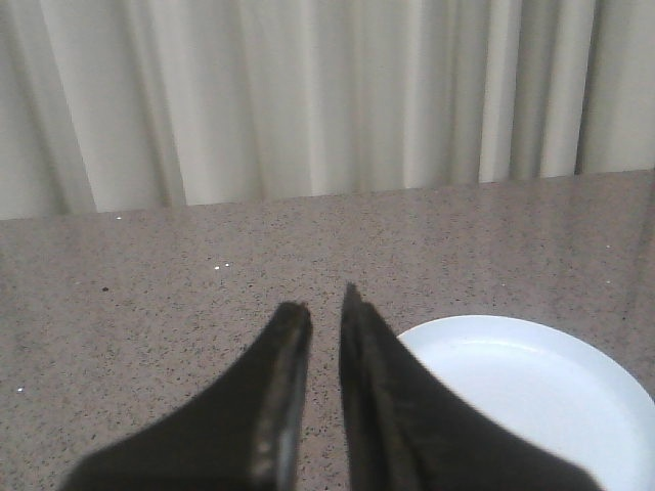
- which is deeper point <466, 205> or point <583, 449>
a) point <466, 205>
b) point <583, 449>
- a)
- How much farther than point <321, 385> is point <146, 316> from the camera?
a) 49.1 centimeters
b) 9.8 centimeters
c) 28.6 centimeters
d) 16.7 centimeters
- b)
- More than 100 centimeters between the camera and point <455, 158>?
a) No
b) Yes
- a)
